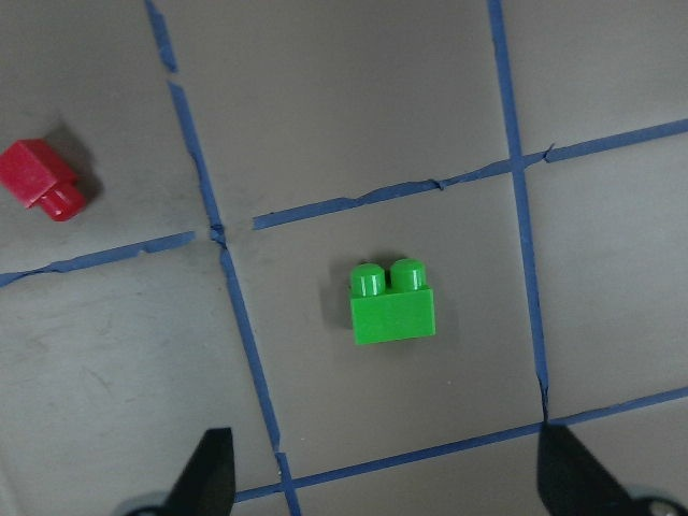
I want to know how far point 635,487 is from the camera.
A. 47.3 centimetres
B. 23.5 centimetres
A.
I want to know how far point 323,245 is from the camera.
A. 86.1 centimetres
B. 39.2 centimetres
B.
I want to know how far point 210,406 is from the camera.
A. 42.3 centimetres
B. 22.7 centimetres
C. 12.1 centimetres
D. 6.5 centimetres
A.
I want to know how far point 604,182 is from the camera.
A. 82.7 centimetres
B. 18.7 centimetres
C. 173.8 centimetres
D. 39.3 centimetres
D.
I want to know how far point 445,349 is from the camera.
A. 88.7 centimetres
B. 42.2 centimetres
B.
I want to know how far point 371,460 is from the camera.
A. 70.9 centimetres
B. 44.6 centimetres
B.
